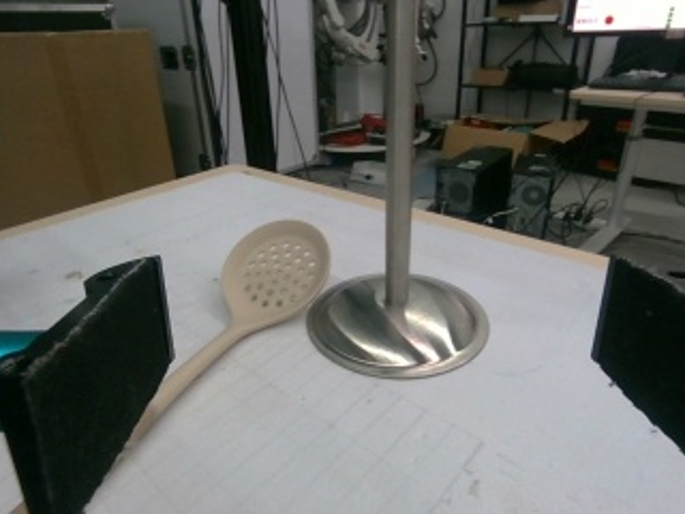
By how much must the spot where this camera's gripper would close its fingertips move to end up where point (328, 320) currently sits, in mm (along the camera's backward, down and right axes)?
(-267, 43, -18)

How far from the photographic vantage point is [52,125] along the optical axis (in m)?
1.772

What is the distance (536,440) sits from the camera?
27.0cm

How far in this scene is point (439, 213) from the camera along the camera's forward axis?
185.9 cm

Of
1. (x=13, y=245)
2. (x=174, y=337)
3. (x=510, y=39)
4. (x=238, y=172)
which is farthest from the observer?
(x=510, y=39)

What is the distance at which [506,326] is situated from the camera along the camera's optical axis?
1.212 feet

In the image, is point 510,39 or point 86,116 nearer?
point 86,116

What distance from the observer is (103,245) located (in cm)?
54.6

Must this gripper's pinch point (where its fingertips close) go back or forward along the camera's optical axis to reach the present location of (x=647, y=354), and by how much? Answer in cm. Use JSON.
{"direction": "back", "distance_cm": 3.3}

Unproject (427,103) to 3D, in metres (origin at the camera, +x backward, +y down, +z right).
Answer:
(-3.435, -1.127, 0.620)

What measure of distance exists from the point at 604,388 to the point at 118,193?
2095mm

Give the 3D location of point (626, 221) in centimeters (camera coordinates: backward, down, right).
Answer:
(-203.9, -15.3, 123.1)

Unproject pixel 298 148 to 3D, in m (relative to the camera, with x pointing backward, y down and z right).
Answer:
(-2.630, -0.612, -0.250)

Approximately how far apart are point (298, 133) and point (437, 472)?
8.372 ft

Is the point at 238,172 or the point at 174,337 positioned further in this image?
the point at 238,172

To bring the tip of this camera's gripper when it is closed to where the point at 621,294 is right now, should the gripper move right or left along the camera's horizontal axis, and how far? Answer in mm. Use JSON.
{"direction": "right", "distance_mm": 45}

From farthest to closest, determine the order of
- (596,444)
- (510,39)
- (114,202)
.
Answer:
1. (510,39)
2. (114,202)
3. (596,444)

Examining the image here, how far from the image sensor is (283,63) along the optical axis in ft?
8.014

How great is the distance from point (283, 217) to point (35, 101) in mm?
1643

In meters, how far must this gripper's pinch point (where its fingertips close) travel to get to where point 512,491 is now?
0.190

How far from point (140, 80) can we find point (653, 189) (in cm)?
250.3

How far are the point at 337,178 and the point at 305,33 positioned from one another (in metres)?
0.822

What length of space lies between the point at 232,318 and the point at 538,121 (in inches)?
124.15

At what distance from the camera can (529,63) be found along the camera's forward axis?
9.174 feet

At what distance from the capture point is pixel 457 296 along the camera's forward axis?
40.2 cm

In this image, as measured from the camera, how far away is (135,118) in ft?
6.451
